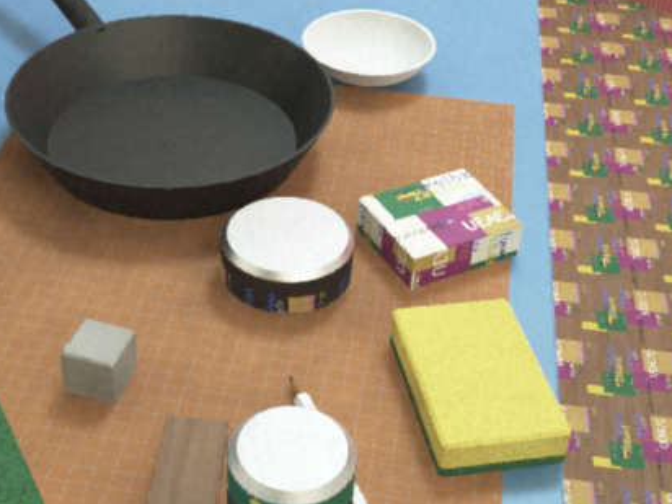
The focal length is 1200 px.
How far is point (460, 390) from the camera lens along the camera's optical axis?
676 millimetres

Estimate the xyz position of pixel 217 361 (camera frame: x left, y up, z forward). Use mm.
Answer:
(71, -65, 719)

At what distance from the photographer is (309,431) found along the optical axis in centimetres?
49.9

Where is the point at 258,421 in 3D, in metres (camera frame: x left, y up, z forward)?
(0.032, -0.070, 0.502)

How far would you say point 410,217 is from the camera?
0.796m

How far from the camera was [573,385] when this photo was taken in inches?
79.54

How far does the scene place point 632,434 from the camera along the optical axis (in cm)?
194.3

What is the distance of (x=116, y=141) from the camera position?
88.8 cm

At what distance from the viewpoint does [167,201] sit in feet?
2.607

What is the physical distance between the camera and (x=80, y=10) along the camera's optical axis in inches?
37.46

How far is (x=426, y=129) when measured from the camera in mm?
930

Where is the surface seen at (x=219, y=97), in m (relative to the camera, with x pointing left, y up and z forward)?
(0.092, 0.123, 0.944)
